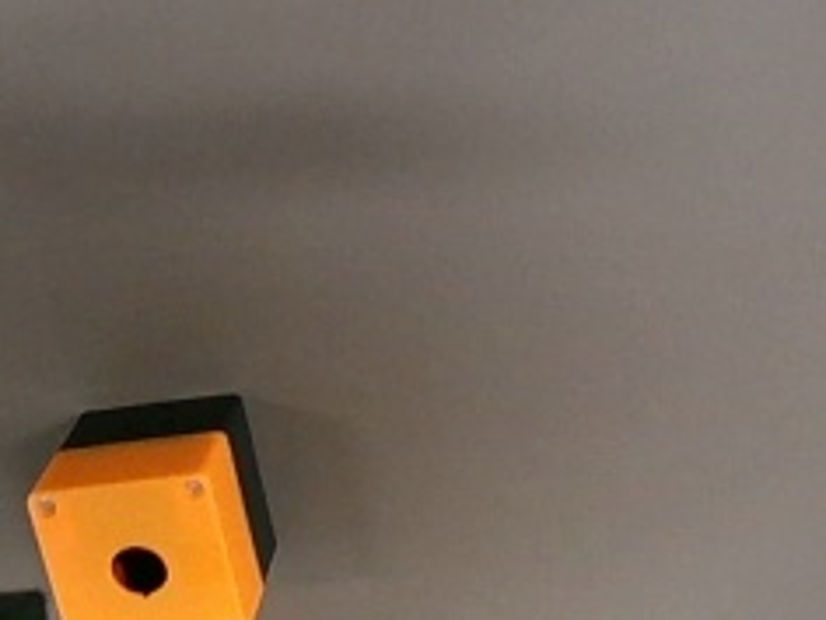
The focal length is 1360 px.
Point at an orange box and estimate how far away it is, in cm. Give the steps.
Location: (155, 534)
Opposite edges: (40, 543), (266, 516)
Size in pixels = sqrt((266 - 40)^2 + (543 - 516)^2) = 228 px
Physical size: about 8.9 cm
Depth = focal length * physical size / size in pixels = 1360 * 8.9 / 228 = 53.1 cm
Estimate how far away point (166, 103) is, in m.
0.53
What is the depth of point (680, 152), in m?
0.54
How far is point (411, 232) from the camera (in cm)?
55.0
